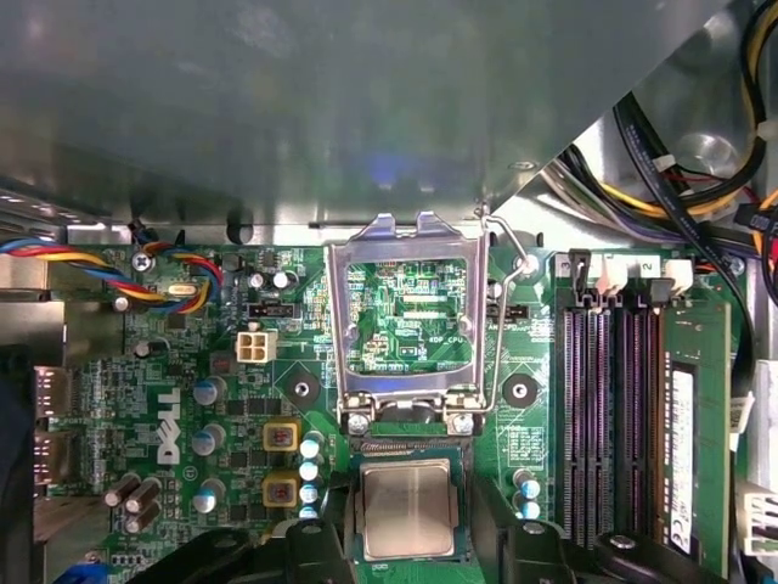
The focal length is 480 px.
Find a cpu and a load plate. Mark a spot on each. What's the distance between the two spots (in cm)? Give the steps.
Cpu: at (407, 509), depth ≈ 15.7 cm
Load plate: at (407, 321), depth ≈ 16.7 cm
Gap in the image plane ≈ 6.1 cm
Depth gap = 16.7 - 15.7 = 1.0 cm
Straight-line distance = √(gap in the image plane² + depth gap²) = √(6.1² + 1.0²) = 6.2 cm
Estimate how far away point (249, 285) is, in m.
0.166
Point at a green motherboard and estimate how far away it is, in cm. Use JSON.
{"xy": [184, 403], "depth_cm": 16.6}
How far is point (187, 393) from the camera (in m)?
0.166
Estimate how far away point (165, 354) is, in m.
0.167
